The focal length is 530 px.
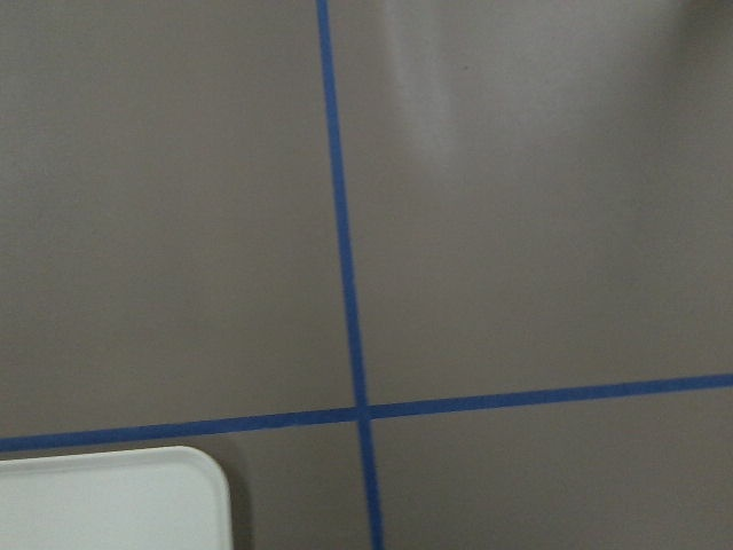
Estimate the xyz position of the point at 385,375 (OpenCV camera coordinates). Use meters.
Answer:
(0.014, 0.074, 0.400)

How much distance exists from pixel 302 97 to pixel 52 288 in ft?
0.83

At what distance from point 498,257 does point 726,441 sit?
21.5 centimetres

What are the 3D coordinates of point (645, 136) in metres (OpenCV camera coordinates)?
(0.234, -0.118, 0.446)

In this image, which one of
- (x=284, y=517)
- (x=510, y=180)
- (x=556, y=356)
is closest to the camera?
(x=284, y=517)

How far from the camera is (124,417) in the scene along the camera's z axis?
39.1 cm

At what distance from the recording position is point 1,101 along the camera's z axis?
44.6cm

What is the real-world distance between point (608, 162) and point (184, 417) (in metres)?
0.39

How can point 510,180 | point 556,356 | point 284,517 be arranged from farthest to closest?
1. point 510,180
2. point 556,356
3. point 284,517

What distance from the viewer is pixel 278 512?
14.86 inches

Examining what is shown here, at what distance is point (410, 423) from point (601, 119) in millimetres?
298

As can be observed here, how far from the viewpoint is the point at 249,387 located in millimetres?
397

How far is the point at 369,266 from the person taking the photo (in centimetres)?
41.9

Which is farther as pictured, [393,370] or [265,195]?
[265,195]

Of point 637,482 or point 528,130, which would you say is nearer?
point 637,482

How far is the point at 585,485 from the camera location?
385mm

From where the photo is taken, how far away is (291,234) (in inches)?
16.68

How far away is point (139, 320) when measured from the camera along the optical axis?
0.41m

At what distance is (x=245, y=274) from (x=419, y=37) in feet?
0.84

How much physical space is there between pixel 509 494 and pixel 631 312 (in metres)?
0.17

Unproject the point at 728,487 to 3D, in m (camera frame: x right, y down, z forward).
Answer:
(0.265, 0.154, 0.385)

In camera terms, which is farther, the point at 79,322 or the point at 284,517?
the point at 79,322

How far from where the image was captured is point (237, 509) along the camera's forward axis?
0.38 metres
